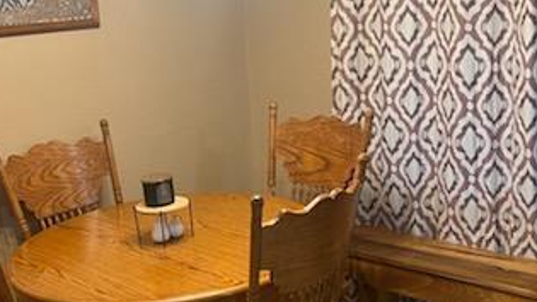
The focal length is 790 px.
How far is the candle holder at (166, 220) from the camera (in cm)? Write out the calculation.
Edge pixels: (134, 220), (192, 220)
True size: about 18.8 cm
Size in pixels = 192 - 134 = 58 px
Depth = focal length * true size / size in pixels = 790 * 18.8 / 58 = 256.1 cm
